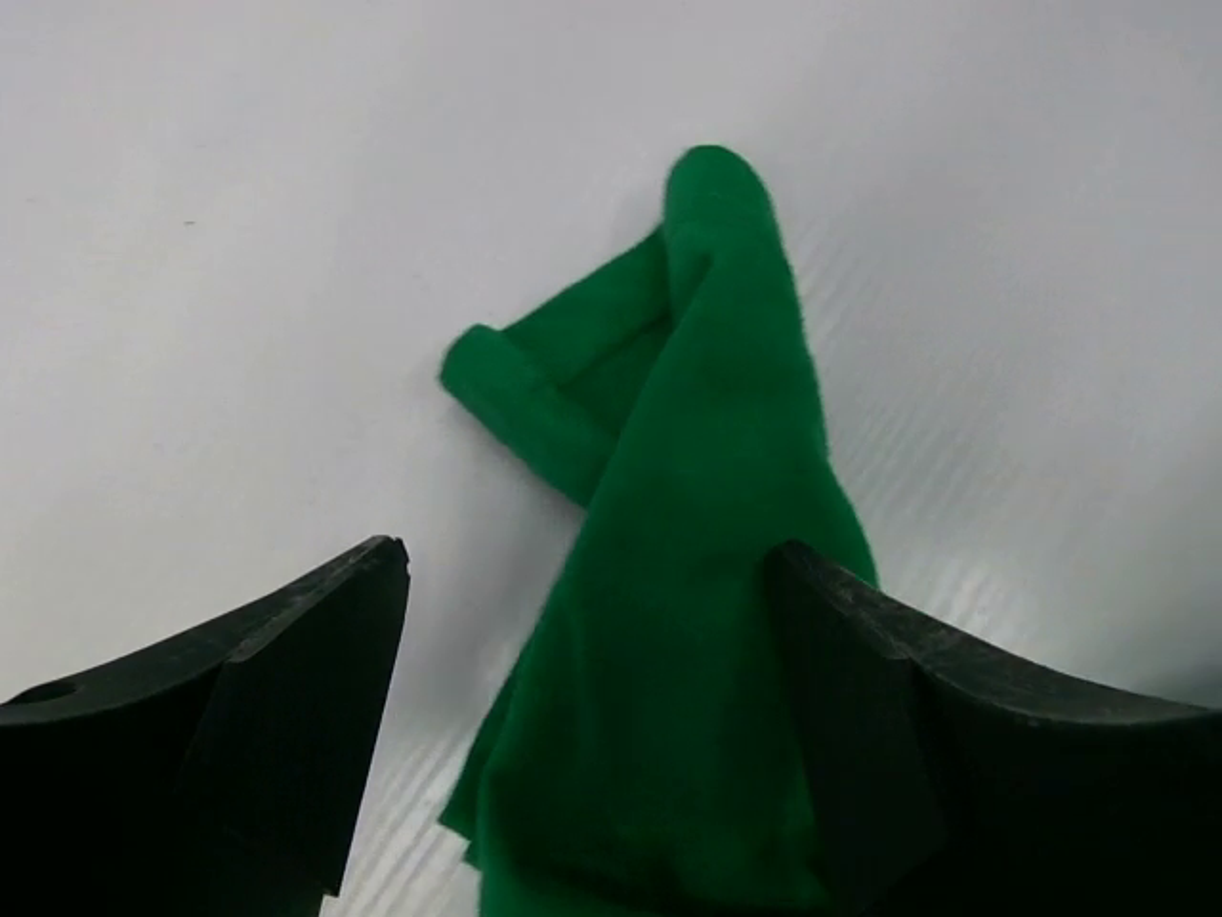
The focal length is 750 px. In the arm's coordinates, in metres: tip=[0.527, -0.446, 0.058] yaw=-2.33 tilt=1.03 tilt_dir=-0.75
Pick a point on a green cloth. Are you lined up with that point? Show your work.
Green cloth: at (631, 784)
Spot straight below the gripper: (587, 550)
Error right in the picture ≈ 0.008 m
Error up in the picture ≈ -0.045 m
Picture right, in the arm's axes = (cos(yaw), sin(yaw)) = (cos(-2.33), sin(-2.33)) = (-0.688, -0.725)
Picture up, in the arm's axes = (-sin(yaw), cos(yaw)) = (0.725, -0.688)
Move = error right × picture right + error up × picture up = 0.008 × (-0.688, -0.725) + (-0.045) × (0.725, -0.688) = (-0.038, 0.025) m
Target = tip + move = (0.527, -0.446) + (-0.038, 0.025) = (0.489, -0.421) m
Distance to move = √((-0.038)² + 0.025²) = 0.045 m
Lined up (within 0.02 m)? 0.045 ≥ 0.02, so no
